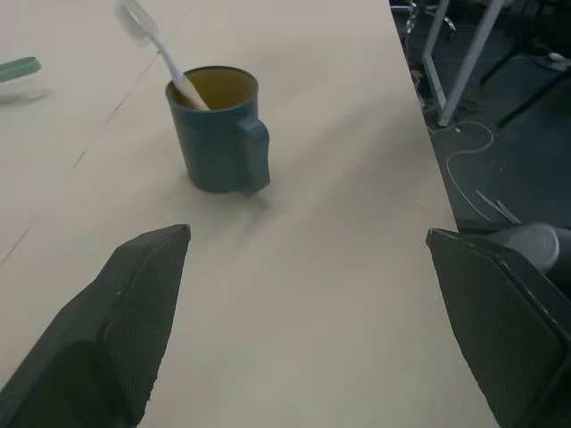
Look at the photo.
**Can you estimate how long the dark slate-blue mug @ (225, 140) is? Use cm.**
11.0 cm

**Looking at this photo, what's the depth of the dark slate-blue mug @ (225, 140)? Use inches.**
11.4 in

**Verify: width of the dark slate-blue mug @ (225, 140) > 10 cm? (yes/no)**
No

